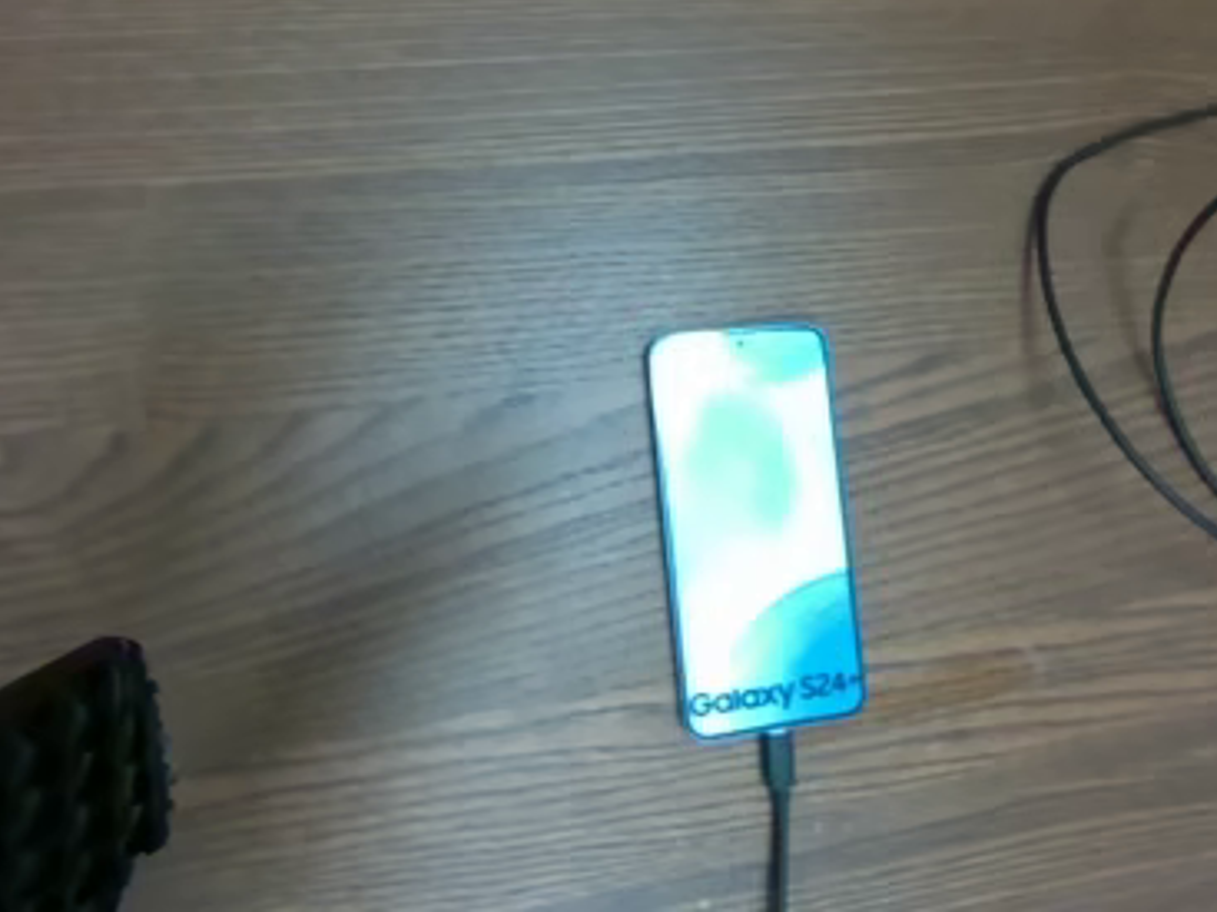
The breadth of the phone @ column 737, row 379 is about 0.077 m.
